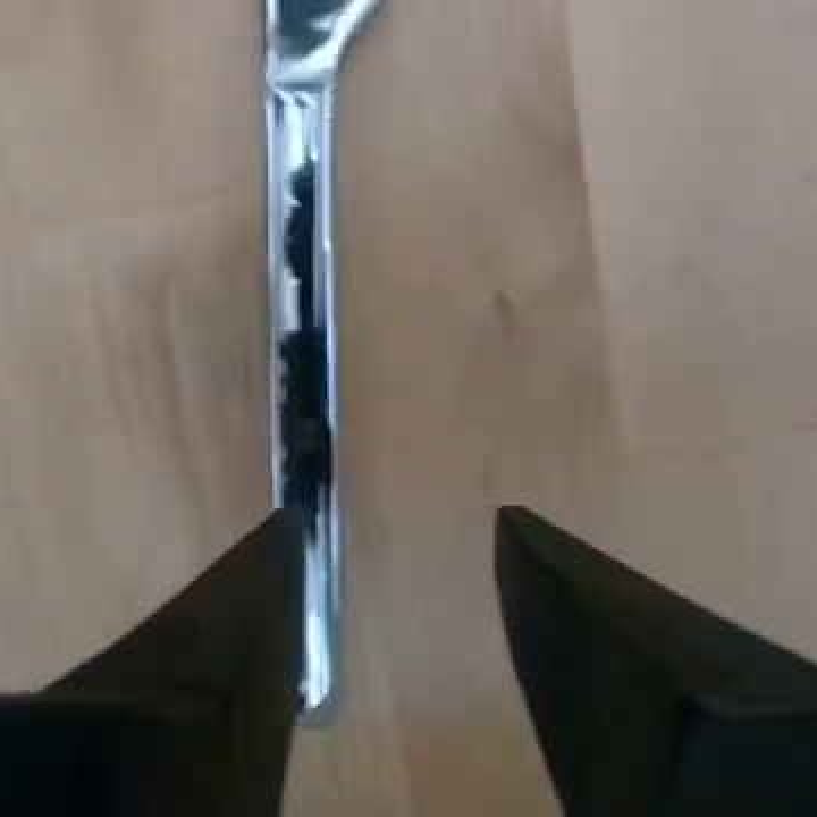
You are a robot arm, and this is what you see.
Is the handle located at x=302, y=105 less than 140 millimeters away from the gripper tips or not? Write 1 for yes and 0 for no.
1
